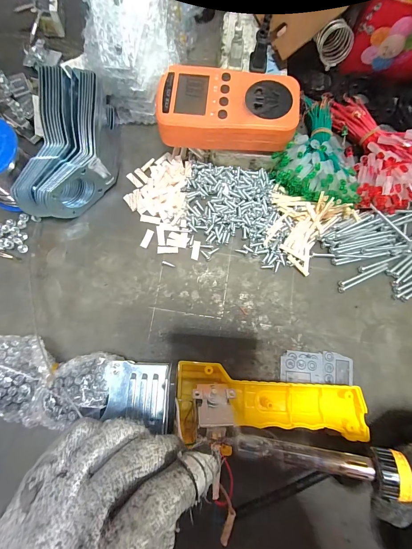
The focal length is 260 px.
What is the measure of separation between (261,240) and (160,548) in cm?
23.9

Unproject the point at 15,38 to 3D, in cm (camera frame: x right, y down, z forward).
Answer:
(-23.7, -29.4, 32.8)

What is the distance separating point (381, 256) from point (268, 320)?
13.9cm

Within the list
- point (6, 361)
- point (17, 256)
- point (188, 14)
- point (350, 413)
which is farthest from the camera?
point (188, 14)

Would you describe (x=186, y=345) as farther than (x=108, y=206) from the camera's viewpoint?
No

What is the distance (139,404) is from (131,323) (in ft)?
0.247

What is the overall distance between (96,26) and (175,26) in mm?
95

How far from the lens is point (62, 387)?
0.634 ft

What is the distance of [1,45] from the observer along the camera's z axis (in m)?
0.325

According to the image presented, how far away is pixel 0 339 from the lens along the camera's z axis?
0.209 m

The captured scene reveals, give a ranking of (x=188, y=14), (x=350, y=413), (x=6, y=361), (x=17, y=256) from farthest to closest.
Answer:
(x=188, y=14), (x=17, y=256), (x=350, y=413), (x=6, y=361)

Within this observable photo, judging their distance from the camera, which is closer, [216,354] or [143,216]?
[216,354]

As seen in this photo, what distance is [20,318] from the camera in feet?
0.831

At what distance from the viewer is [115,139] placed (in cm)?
30.2

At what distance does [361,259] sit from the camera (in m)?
0.276

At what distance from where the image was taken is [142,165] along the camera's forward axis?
294 mm

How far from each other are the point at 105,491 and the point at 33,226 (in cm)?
25.2

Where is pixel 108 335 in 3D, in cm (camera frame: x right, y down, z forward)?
(-9.3, 5.8, 25.1)

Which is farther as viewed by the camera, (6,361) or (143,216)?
(143,216)

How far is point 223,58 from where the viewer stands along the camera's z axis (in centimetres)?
29.1

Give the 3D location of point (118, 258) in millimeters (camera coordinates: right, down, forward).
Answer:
(-91, -17, 272)

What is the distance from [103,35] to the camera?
0.234m

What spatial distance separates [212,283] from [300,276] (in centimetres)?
9.1
